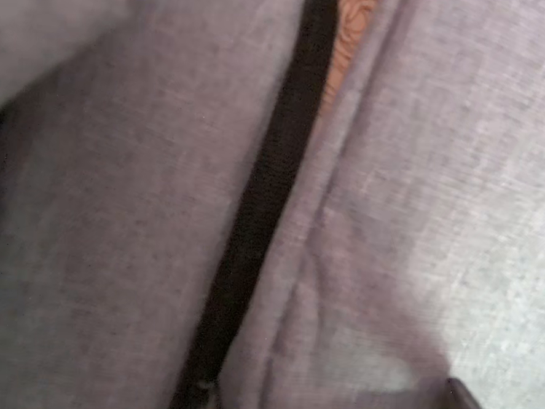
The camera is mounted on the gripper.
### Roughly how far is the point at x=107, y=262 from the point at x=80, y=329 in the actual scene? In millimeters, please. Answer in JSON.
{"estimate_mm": 13}

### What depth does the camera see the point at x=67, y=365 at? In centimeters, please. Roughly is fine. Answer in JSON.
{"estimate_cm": 9}

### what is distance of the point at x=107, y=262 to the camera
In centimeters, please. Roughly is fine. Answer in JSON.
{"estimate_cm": 8}

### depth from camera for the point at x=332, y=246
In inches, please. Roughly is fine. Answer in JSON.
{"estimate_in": 3}

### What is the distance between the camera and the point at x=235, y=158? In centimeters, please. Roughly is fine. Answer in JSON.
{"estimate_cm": 8}

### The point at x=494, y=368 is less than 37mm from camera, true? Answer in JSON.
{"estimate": false}

